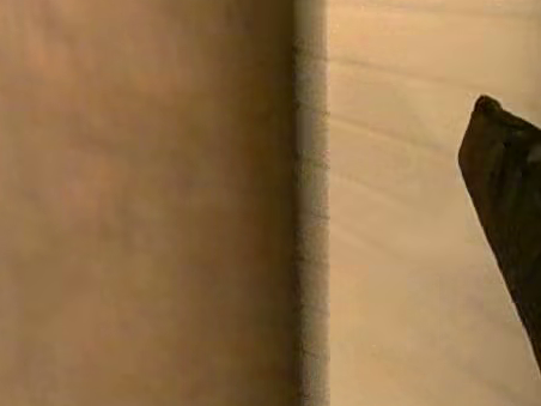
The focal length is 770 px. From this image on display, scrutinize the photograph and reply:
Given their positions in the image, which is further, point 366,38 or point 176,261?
point 176,261

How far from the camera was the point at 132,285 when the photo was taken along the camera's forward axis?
16.72 inches

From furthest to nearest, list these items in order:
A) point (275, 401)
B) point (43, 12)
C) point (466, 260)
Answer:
point (275, 401)
point (43, 12)
point (466, 260)

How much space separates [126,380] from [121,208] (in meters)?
0.10

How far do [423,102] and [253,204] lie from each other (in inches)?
8.29

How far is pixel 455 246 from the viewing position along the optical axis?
24.3 cm

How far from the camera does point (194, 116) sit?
1.355ft

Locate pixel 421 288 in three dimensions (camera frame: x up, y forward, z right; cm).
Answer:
(-2.6, 26.2, 4.6)

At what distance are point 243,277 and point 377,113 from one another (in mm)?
208

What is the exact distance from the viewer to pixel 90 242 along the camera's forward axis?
0.41m

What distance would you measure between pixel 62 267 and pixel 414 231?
0.694 feet

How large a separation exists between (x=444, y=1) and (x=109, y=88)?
0.21 metres

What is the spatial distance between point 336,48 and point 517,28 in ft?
0.30

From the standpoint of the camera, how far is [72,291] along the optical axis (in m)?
0.41

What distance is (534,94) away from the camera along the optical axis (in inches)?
7.95

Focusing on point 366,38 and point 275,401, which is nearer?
point 366,38

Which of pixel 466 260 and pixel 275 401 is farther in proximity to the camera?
pixel 275 401

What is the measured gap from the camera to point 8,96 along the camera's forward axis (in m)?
0.36

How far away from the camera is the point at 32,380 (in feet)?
1.35

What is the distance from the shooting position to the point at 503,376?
0.762 ft

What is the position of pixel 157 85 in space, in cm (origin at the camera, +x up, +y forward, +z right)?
(6.2, 39.8, -6.0)

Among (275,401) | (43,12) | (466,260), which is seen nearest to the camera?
(466,260)

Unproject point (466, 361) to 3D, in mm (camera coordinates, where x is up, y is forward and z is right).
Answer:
(-46, 246, 55)
